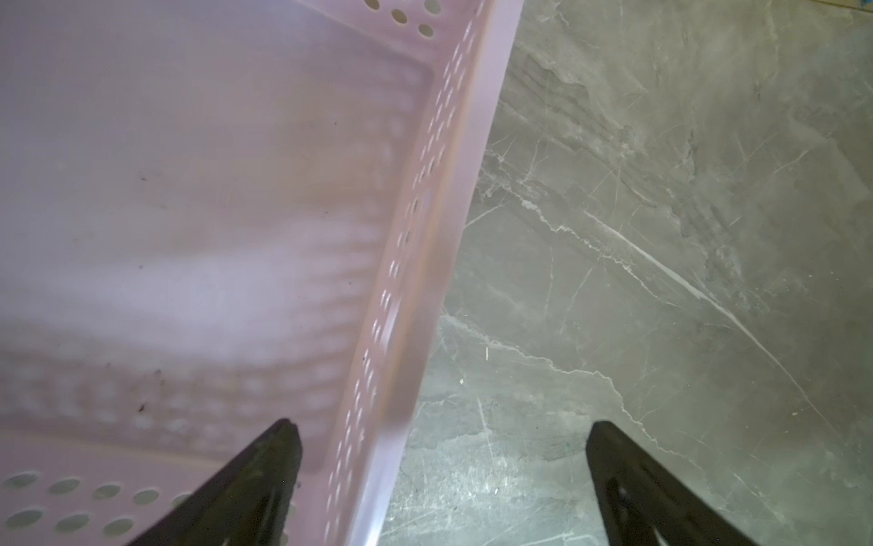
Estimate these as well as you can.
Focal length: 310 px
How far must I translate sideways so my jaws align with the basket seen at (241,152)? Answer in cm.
Left: 10.5 cm.
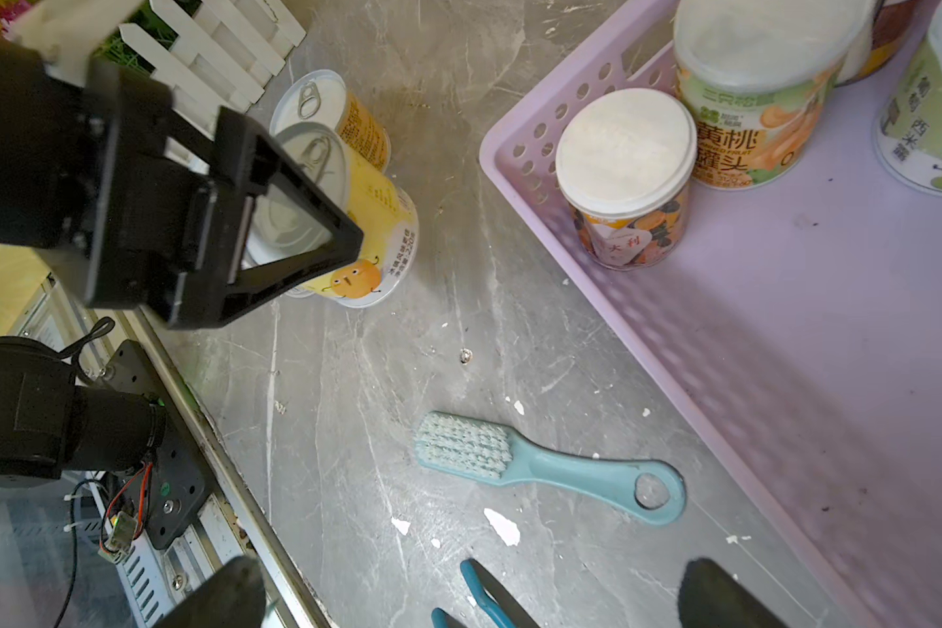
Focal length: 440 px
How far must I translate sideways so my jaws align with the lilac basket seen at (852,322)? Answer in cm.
Right: 19.8 cm.
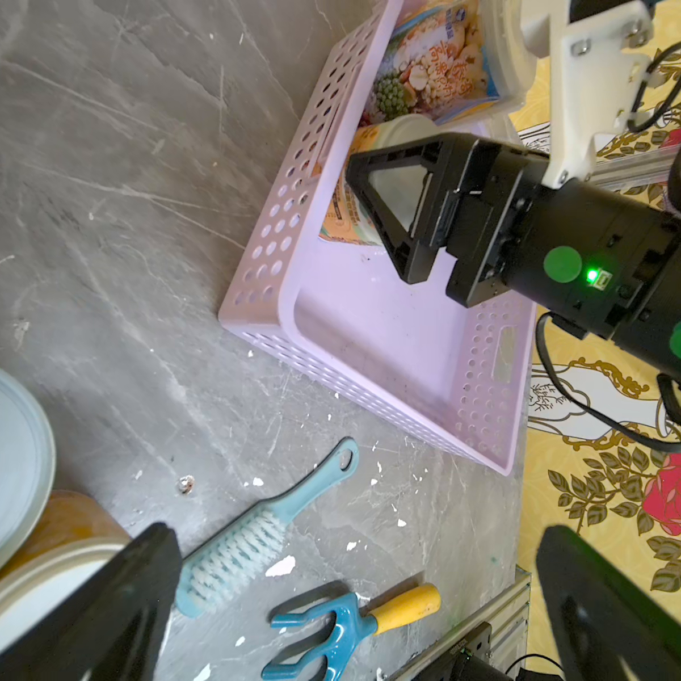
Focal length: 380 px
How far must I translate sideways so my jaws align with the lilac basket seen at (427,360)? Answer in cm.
Right: 8.4 cm.
